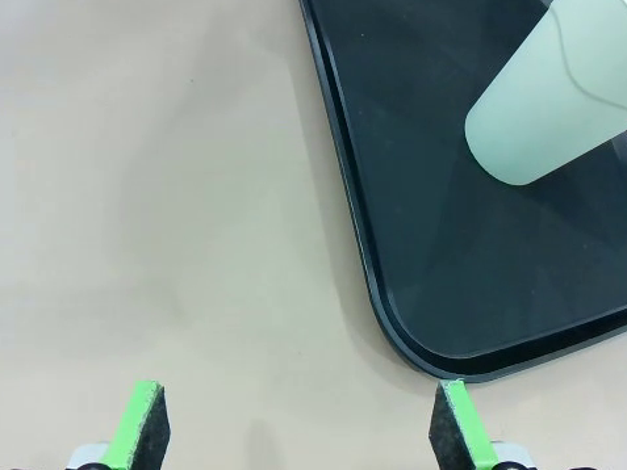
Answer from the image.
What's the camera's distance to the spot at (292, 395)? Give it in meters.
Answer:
It's 0.240 meters away.
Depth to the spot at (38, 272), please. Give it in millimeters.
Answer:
About 231 millimeters.
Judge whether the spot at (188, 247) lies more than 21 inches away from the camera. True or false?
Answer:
false
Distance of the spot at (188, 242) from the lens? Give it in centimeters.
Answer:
It's 25.3 centimeters away.
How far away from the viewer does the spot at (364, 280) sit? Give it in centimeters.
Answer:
The spot at (364, 280) sits about 26.6 centimeters away.
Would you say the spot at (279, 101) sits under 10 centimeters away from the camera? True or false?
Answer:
false
